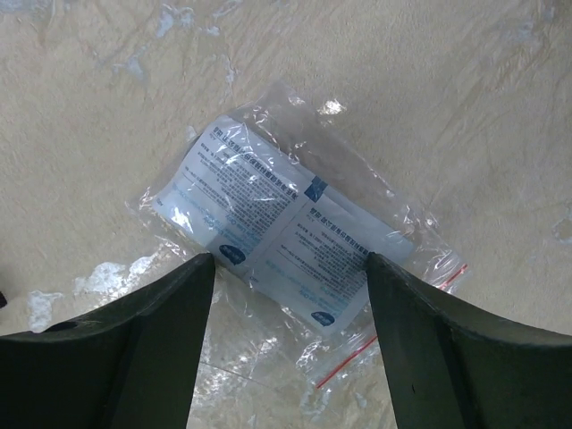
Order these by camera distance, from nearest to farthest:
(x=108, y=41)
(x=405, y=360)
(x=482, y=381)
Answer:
(x=482, y=381) → (x=405, y=360) → (x=108, y=41)

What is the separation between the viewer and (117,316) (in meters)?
0.080

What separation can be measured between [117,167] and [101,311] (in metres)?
0.084

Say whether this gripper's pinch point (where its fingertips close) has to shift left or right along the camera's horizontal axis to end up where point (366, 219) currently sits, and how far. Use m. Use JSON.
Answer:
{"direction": "right", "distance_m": 0.032}

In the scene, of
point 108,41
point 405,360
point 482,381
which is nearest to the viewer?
point 482,381

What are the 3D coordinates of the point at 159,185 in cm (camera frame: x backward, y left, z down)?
(-15.1, 5.7, -1.5)

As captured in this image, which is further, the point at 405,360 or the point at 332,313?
the point at 332,313

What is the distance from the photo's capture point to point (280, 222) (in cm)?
14.4

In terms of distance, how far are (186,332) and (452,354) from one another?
77 mm

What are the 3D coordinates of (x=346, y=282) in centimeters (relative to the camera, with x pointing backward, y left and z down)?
(-15.0, -2.3, 2.7)

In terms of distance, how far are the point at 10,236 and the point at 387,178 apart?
0.169 metres

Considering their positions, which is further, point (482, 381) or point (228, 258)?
point (228, 258)

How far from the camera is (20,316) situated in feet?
0.532

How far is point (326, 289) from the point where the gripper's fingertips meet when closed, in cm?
2.0

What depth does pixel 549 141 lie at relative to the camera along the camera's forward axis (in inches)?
5.73

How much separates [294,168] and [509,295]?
113mm

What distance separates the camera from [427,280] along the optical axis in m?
0.157

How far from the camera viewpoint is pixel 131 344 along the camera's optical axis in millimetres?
74

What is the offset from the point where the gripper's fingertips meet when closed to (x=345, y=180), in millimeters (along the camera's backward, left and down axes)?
(0, -24, -35)

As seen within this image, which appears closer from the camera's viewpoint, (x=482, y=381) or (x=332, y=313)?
(x=482, y=381)

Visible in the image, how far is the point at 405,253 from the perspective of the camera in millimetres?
152

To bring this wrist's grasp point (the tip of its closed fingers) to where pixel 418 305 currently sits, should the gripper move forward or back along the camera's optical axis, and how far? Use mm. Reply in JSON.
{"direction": "back", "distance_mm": 59}

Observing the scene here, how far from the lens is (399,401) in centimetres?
10.6

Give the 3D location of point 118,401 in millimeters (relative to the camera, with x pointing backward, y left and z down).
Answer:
(-68, 34, 36)

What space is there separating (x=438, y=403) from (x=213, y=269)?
0.096 metres

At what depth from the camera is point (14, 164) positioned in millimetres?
150
